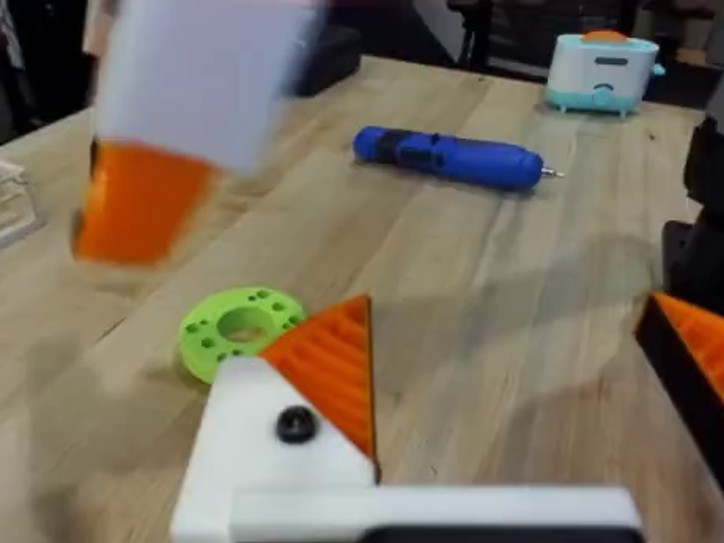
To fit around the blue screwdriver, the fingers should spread four centimetres.
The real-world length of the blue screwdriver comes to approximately twenty-three centimetres.
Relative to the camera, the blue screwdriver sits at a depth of fifty-nine centimetres.
